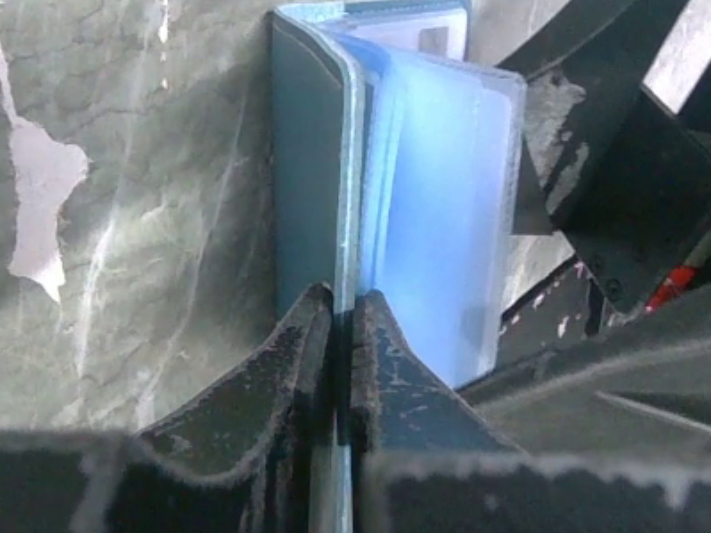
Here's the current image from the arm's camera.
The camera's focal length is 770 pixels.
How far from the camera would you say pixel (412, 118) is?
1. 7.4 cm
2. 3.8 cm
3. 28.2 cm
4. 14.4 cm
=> 4
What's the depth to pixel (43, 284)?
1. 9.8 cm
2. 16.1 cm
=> 2
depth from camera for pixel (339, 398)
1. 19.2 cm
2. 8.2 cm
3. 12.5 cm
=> 3
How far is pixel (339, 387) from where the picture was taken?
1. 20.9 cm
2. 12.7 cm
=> 2
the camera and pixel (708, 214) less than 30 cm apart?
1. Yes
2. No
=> 1
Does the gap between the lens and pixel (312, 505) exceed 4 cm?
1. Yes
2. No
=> 1
